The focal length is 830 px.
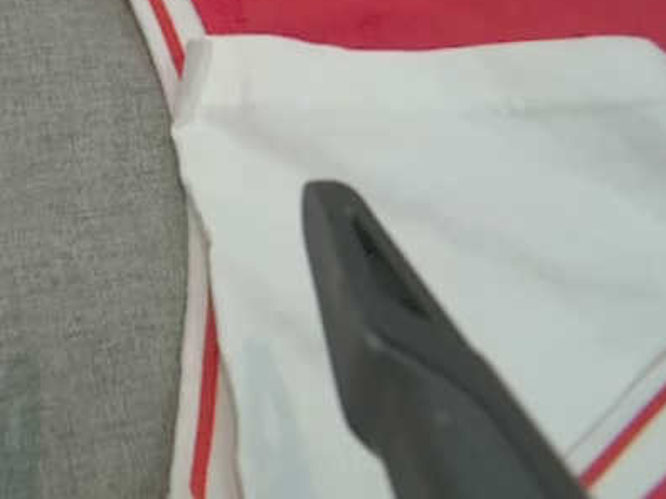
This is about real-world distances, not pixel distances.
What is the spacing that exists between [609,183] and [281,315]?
82 mm

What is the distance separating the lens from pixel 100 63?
0.19 meters

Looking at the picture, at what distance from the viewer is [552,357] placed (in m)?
0.19

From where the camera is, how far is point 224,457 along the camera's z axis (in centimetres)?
17.2

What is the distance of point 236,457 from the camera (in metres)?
0.17

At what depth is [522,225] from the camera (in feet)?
0.65

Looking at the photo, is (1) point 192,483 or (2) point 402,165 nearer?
(1) point 192,483

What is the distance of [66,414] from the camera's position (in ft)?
0.56

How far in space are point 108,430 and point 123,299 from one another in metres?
0.03

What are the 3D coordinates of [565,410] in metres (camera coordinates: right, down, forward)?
(0.046, 0.032, 0.192)

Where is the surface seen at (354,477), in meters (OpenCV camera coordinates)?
(0.003, 0.044, 0.177)

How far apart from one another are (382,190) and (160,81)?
0.184 ft

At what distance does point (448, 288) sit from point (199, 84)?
0.07 m

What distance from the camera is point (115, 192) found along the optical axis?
0.18 m

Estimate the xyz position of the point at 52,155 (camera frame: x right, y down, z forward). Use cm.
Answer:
(-6.2, -2.0, 17.9)

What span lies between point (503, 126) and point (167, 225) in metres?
0.08

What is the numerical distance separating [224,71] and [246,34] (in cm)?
1.4

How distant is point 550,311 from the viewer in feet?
0.64

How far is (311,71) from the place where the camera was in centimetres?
19.2
